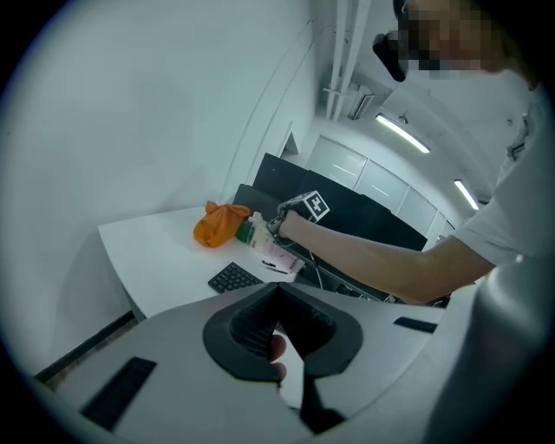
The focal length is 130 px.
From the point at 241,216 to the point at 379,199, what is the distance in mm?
3053

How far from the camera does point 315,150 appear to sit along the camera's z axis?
259.9 cm

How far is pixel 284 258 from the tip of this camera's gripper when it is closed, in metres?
0.51

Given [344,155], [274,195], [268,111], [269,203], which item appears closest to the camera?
[269,203]

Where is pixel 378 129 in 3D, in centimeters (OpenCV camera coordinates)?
(225.2, -199.7, 210.4)

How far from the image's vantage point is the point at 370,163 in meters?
2.33

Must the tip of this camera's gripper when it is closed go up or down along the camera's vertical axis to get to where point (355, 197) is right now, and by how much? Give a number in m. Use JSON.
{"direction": "up", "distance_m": 0.133}

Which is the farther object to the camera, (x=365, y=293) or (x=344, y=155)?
(x=344, y=155)

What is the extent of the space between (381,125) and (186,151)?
363.8cm

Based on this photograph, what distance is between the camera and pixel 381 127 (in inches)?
81.51

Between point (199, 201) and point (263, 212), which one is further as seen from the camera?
point (199, 201)

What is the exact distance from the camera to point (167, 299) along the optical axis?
0.806 feet

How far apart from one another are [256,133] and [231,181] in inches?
18.30

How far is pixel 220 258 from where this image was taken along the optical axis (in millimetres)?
474

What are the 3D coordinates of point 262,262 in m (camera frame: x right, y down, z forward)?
(-0.063, 0.191, 0.572)

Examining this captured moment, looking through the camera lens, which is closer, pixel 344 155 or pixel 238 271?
pixel 238 271

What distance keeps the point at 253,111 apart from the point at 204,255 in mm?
997

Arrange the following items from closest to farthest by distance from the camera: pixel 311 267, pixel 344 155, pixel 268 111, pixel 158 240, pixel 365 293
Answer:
pixel 158 240 < pixel 365 293 < pixel 311 267 < pixel 268 111 < pixel 344 155

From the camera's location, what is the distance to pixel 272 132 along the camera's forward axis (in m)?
1.20

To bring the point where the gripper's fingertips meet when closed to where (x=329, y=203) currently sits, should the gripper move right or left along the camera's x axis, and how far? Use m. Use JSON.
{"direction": "right", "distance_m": 0.184}

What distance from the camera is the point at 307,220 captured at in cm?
30.3

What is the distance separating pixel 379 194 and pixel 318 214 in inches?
119.74

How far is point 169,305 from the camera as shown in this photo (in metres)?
0.24

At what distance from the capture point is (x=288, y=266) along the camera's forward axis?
59.9 centimetres

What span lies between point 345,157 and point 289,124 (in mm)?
1666

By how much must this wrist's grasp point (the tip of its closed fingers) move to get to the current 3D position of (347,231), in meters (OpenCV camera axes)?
(0.247, -0.010, 0.326)

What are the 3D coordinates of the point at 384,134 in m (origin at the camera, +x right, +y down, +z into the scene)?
(2.387, -1.883, 2.089)
